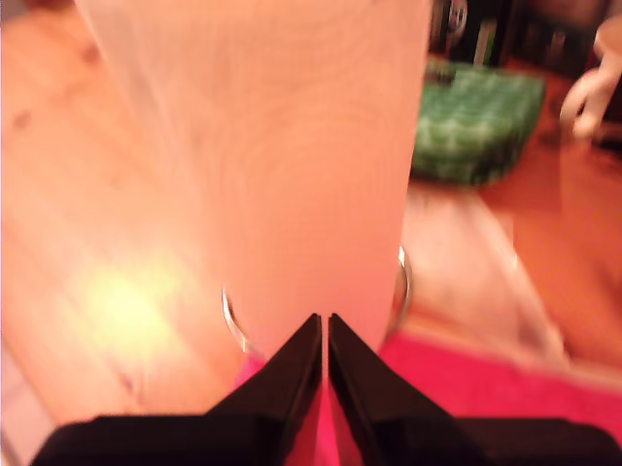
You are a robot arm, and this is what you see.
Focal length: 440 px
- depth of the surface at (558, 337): 28.0 centimetres
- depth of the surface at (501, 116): 33.5 centimetres
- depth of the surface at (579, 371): 26.5 centimetres
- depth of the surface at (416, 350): 28.1 centimetres
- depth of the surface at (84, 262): 35.0 centimetres
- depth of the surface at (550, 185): 36.0 centimetres
